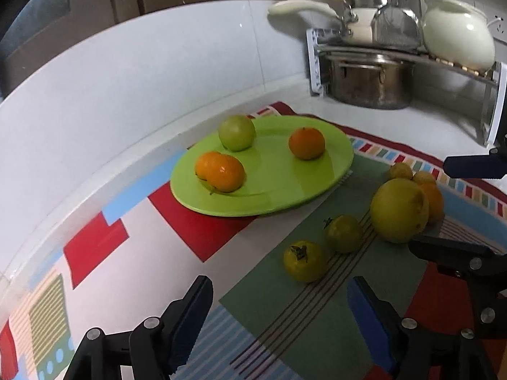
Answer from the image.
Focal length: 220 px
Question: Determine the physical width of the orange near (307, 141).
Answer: 41 mm

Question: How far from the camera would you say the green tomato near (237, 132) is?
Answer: 267 mm

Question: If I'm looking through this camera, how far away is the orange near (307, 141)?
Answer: 233 mm

